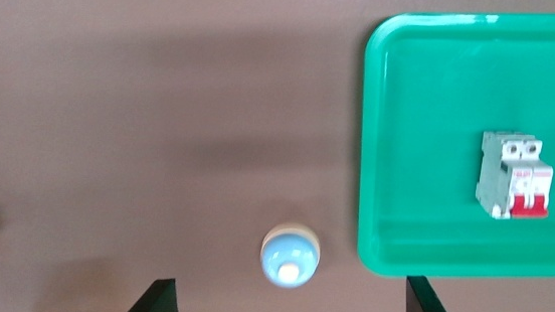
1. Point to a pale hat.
This photo doesn't show any pale hat.
2. Give a pixel on the green tray, and its distance along the optical axis in inches.
(425,102), 15 in
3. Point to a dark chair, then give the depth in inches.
This image doesn't seem to have a dark chair in it.
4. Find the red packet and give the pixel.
I can't spot any red packet.
